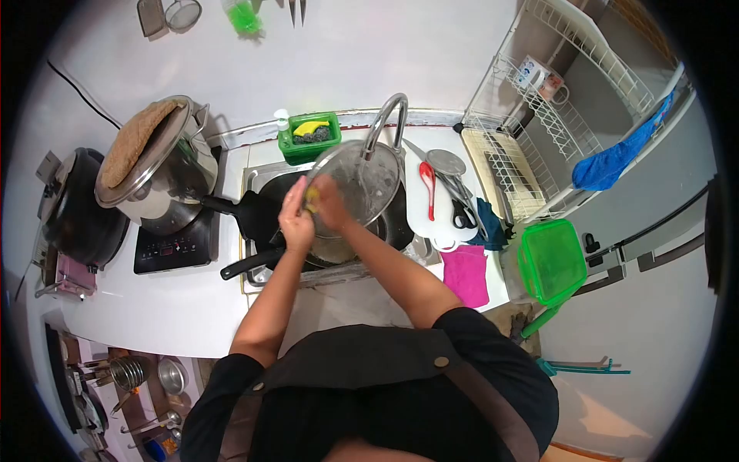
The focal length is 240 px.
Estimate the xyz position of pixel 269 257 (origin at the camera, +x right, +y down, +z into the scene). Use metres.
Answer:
(-0.226, 0.058, 0.538)

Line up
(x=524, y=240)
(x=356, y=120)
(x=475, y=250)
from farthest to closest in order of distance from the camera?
1. (x=356, y=120)
2. (x=475, y=250)
3. (x=524, y=240)

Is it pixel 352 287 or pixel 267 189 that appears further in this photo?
pixel 267 189

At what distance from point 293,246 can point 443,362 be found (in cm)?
30.9

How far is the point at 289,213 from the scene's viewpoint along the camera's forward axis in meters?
0.408

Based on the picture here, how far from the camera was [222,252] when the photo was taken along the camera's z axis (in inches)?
19.70

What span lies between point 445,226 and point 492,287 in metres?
0.199

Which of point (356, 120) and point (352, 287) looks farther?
point (356, 120)

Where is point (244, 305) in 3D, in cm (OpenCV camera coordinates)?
(-25.7, 15.8, 45.0)

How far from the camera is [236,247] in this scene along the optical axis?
51.1 centimetres

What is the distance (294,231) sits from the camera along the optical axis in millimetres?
410

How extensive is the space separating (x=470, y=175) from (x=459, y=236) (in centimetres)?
20.0

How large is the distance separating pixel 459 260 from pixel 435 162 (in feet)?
0.886

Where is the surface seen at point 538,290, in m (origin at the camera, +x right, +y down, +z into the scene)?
(0.364, 0.119, 0.379)

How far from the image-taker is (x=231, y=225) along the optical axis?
1.711 ft

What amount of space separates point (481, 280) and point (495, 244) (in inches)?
4.38

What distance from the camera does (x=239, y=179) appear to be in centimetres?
57.6

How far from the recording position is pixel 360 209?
58.7 cm

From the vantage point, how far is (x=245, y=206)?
53.1 centimetres

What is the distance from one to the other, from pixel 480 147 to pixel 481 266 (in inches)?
15.98

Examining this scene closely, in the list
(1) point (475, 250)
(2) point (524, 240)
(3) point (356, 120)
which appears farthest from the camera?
(3) point (356, 120)

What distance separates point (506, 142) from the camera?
2.340 feet

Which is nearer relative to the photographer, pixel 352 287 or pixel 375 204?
pixel 352 287
